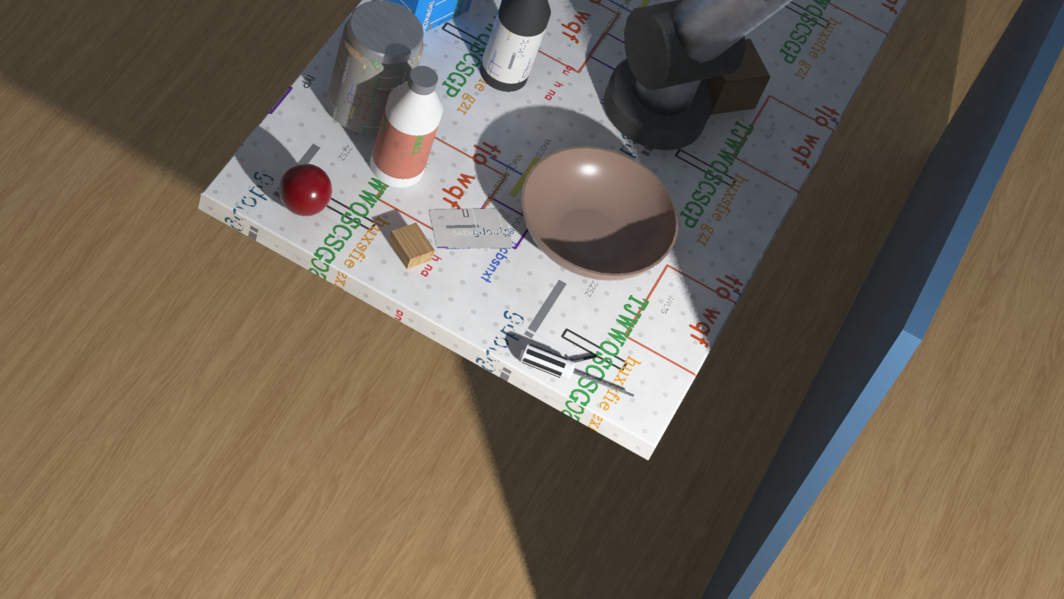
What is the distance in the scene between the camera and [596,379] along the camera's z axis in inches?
92.30

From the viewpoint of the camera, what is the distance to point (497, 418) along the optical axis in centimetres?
317.0

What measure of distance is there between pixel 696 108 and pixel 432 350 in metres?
0.776

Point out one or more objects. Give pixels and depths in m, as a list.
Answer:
- bottle [407,130]: 2.371 m
- jar [372,63]: 2.386 m

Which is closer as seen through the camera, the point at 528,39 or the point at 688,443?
the point at 528,39

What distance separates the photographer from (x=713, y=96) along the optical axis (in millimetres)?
2610

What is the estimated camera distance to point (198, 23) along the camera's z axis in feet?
11.376

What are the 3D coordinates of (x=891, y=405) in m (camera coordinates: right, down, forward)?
(0.543, 0.160, 3.355)

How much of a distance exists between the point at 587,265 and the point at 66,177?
1.093 meters

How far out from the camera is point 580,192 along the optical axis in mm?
2495

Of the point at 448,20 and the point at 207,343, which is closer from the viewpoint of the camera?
the point at 448,20

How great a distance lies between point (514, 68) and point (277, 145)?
0.956 feet

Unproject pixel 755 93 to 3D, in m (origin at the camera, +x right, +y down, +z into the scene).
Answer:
(0.264, -0.243, 2.619)

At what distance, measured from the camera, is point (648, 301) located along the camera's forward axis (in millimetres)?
2439

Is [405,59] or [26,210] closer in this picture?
[405,59]

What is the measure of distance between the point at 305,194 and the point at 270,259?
89.8cm

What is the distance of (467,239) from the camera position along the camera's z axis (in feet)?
7.963

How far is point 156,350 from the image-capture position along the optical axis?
122.00 inches
